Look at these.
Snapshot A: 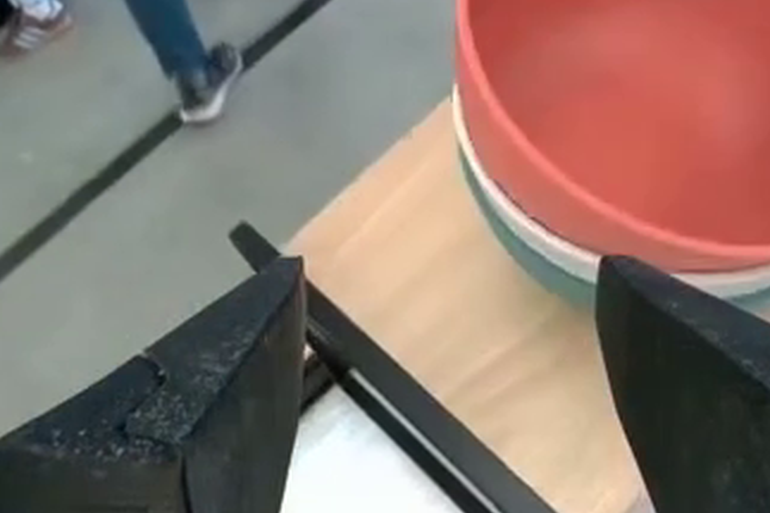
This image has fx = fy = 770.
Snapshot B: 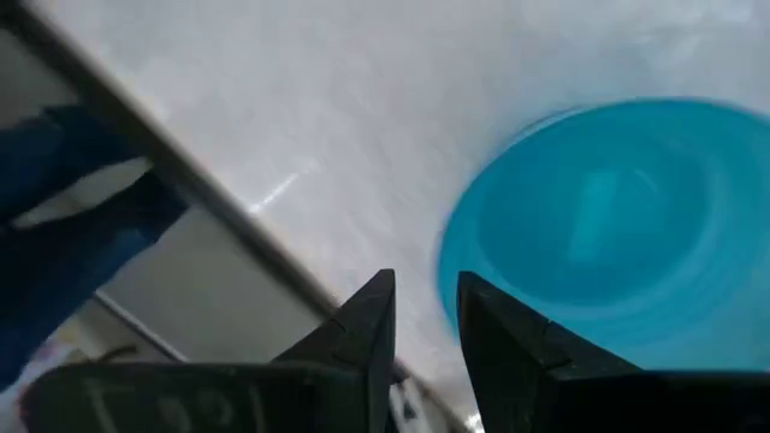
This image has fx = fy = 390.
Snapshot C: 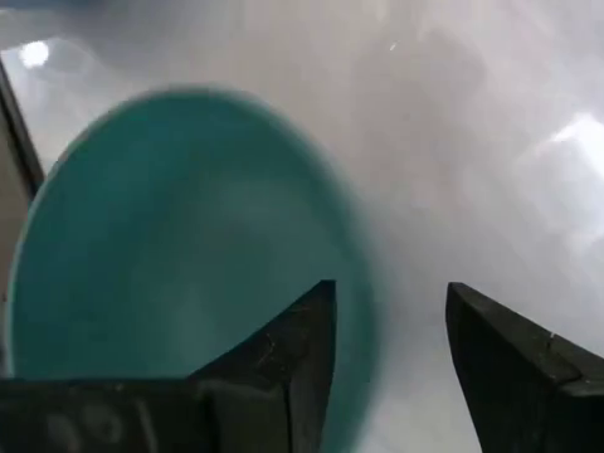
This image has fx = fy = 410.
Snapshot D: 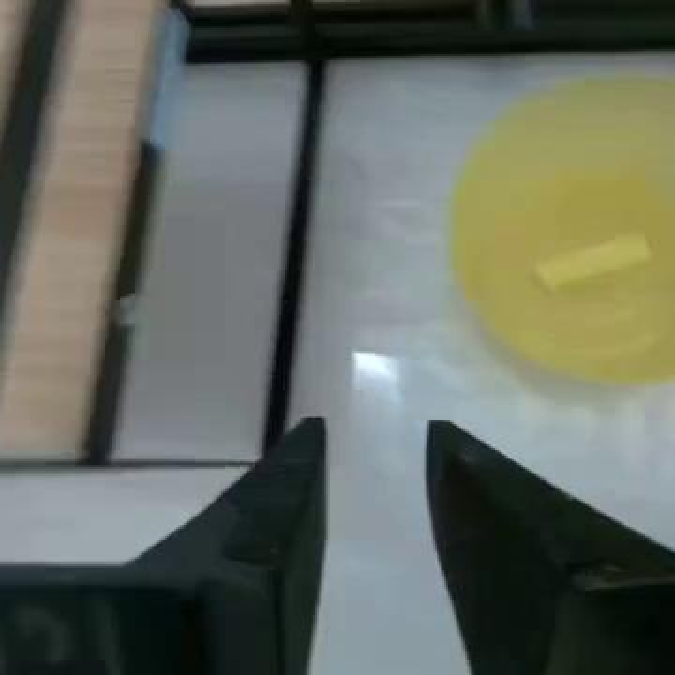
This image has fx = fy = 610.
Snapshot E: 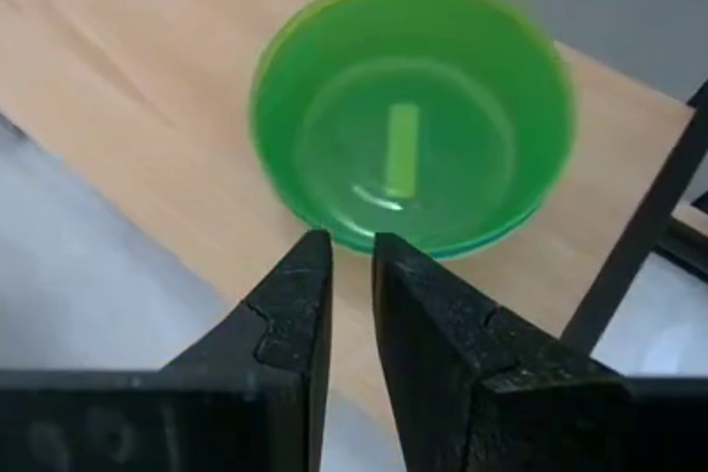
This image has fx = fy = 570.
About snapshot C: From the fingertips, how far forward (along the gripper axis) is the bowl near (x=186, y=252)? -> Roughly 9.3cm ahead of the tips.
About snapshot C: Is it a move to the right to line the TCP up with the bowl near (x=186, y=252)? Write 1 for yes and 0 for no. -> 0
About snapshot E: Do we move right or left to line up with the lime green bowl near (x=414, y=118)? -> Going by the photo, right.
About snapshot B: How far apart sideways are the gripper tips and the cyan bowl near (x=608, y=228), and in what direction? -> Probably 8.5cm right.
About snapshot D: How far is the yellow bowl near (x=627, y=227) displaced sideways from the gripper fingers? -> My estimate is 12.6cm right.
